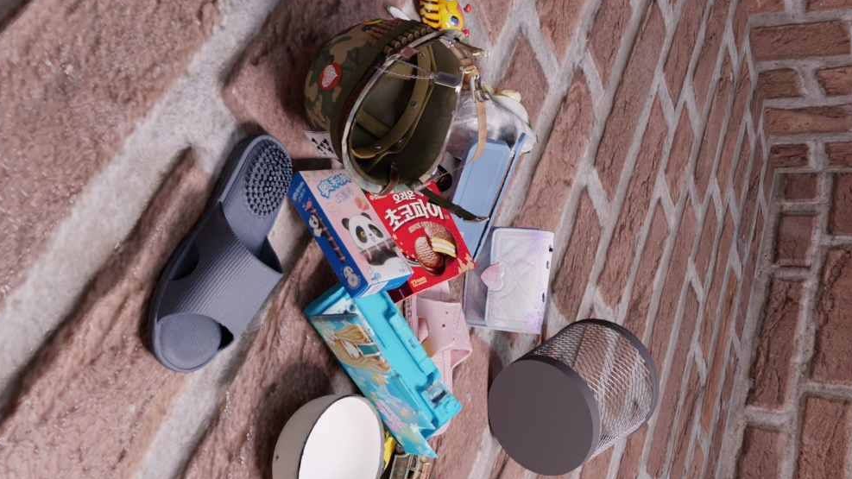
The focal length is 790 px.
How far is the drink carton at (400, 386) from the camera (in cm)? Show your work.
Edges: (397, 340), (405, 449)
True span ~ 14.2 cm
Span in the image = sqrt((405 - 397)**2 + (449 - 340)**2) = 109 px
Depth = focal length * true span / span in the image = 790 * 14.2 / 109 = 102.9 cm
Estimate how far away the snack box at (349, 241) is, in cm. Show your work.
Edges: (311, 170), (385, 291)
True span ~ 15.8 cm
Span in the image = sqrt((385 - 311)**2 + (291 - 170)**2) = 142 px
Depth = focal length * true span / span in the image = 790 * 15.8 / 142 = 87.9 cm
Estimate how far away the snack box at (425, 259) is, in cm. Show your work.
Edges: (407, 190), (429, 288)
True span ~ 13.0 cm
Span in the image = sqrt((429 - 407)**2 + (288 - 190)**2) = 100 px
Depth = focal length * true span / span in the image = 790 * 13.0 / 100 = 102.7 cm
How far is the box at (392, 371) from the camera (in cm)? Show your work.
Edges: (320, 296), (435, 457)
True span ~ 22.8 cm
Span in the image = sqrt((435 - 320)**2 + (457 - 296)**2) = 198 px
Depth = focal length * true span / span in the image = 790 * 22.8 / 198 = 91.0 cm
